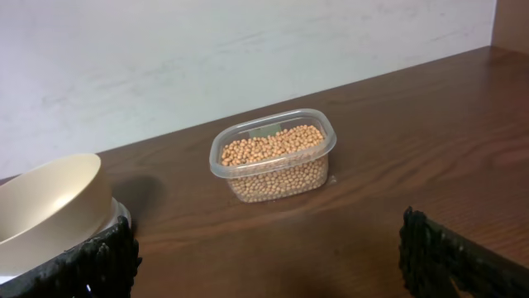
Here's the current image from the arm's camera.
Operator: How far left/right must the TCP travel to sit in line with the white bowl located at (55, 199), in millimeters? A rough figure will do. Tell me briefly.
Robot: 301 mm to the left, approximately.
Operator: How far to go forward till I'm level with the white bowl located at (55, 199), in millimeters? A rough figure will do. Tell me briefly.
Robot: Looks like 245 mm.
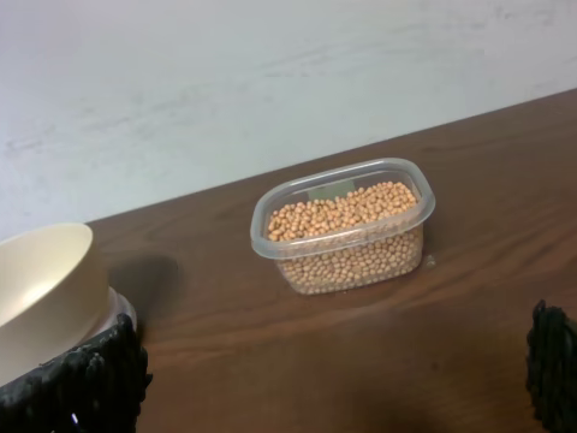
Operator: How far left/right must the TCP travel to sit in line with the bowl located at (27, 289), in millimeters? A rough figure will do. Tell me briefly.
Robot: 301 mm to the left, approximately.
Operator: How far to go forward till I'm level with the bowl located at (27, 289), in millimeters? A rough figure will do. Tell me briefly.
Robot: Looks like 245 mm.
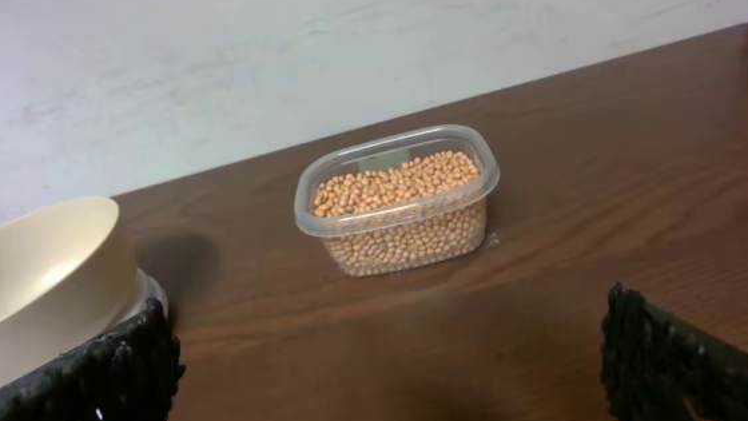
Operator: How far left/right must the TCP travel to sit in line with the bowl located at (46, 270), in millimeters? A rough figure will do. Tell me briefly.
Robot: 301 mm to the left, approximately.
Operator: How far to go forward till I'm level with the bowl located at (46, 270), in millimeters? A rough figure will do. Tell me briefly.
Robot: Looks like 245 mm.
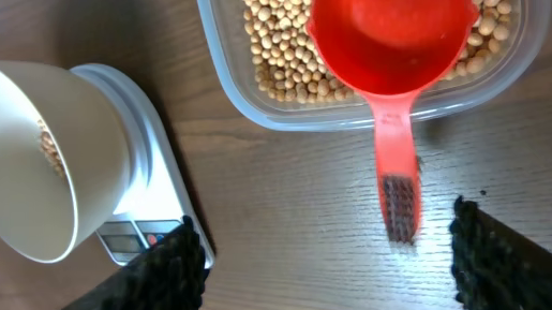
Operator: How far left/right must the TCP travel to sit in line with the scale located at (152, 207), in millimeters? A rough figure will do. Tell me briefly.
Robot: 158 mm to the left, approximately.
Operator: How far to go forward till I'm level with the red scoop located at (393, 48), in millimeters? A rough figure will do. Tell me briefly.
Robot: Looks like 88 mm.
